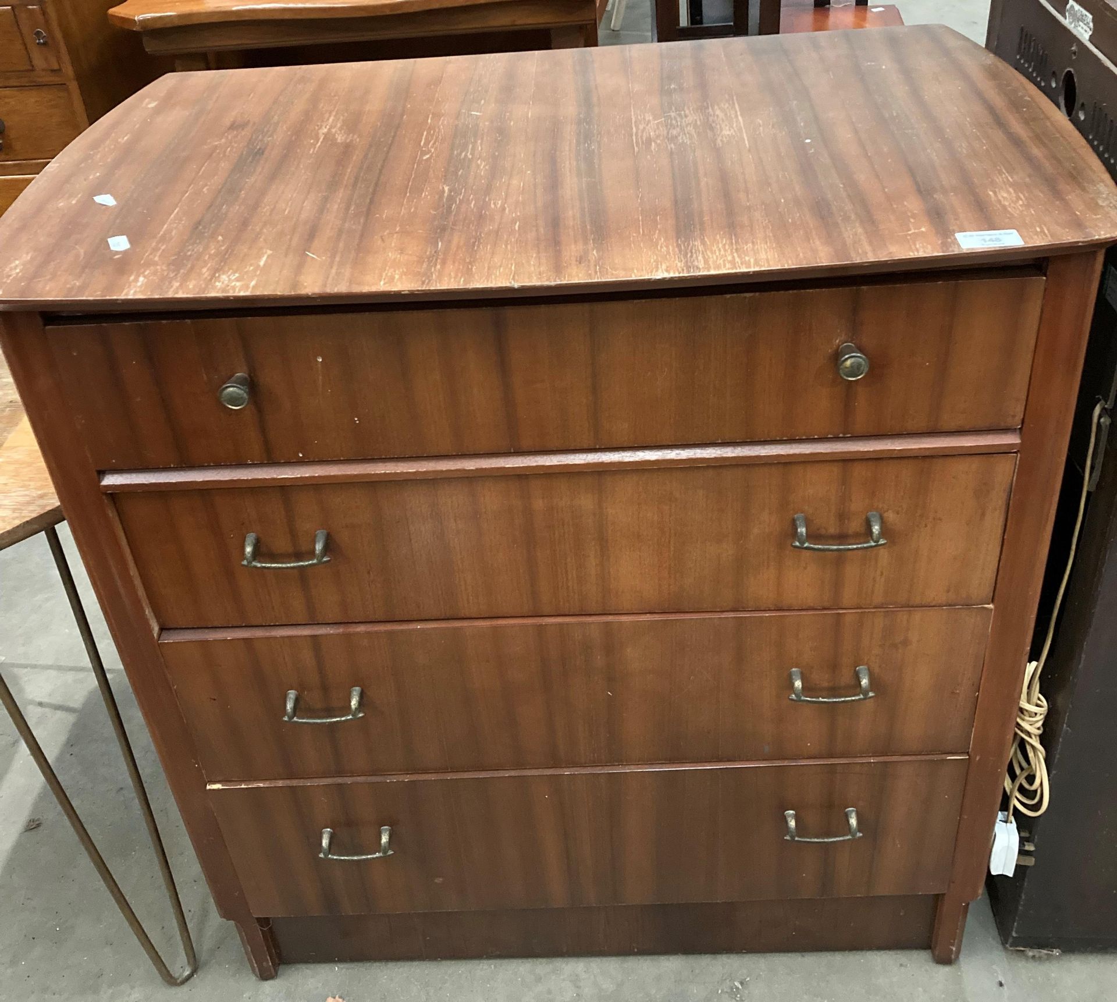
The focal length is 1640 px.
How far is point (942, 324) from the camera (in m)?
1.134
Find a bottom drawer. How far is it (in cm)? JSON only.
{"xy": [597, 834], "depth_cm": 144.2}
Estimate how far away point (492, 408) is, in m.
1.177
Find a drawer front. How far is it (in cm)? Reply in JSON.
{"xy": [552, 377], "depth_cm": 116.4}
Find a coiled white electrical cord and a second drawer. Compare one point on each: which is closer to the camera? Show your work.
Coiled white electrical cord: pixel (1031, 698), depth ≈ 142.2 cm
Second drawer: pixel (572, 542), depth ≈ 124.7 cm
Comparison: 124.7 < 142.2
Closer to the camera: second drawer
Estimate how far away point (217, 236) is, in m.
1.165
